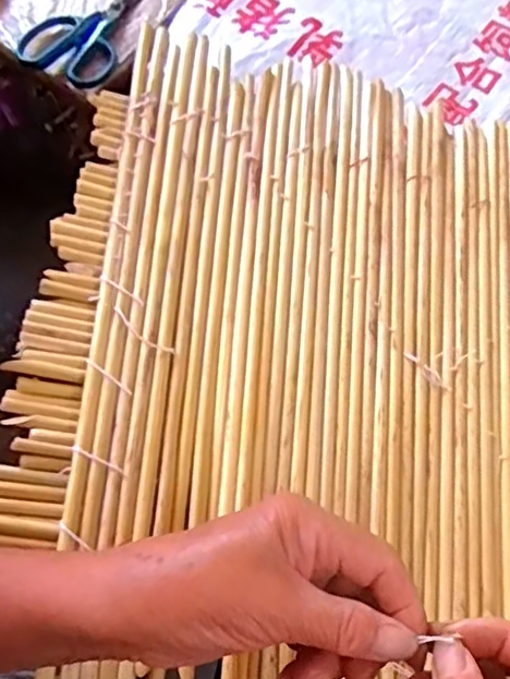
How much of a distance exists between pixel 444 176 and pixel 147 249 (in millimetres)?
234

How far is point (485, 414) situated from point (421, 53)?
389 mm

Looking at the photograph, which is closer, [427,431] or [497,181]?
[427,431]

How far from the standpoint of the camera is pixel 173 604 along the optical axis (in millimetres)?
213

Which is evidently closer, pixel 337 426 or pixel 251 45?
pixel 337 426

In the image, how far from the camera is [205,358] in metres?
0.41

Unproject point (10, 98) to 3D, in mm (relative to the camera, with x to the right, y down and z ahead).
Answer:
(-359, -342, 1096)

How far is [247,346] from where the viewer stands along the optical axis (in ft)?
1.36

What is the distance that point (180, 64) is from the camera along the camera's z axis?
51.1cm

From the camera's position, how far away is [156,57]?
19.94 inches

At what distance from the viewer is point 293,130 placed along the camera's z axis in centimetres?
50.7

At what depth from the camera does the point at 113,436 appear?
371 mm

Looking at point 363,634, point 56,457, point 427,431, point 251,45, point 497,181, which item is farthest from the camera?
point 251,45

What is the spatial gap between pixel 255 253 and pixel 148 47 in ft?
0.55

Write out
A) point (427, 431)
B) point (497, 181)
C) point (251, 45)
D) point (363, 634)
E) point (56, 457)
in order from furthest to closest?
point (251, 45)
point (497, 181)
point (427, 431)
point (56, 457)
point (363, 634)

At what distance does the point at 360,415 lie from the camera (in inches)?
16.11

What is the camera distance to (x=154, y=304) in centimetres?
41.6

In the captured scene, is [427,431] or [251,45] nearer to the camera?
[427,431]

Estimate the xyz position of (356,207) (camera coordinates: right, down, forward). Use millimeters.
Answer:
(75, -90, 488)

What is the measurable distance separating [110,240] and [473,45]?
43.0cm

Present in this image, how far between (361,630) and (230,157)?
0.35m

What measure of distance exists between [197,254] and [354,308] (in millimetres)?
109

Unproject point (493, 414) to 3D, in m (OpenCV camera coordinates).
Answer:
(0.165, 0.053, 0.433)
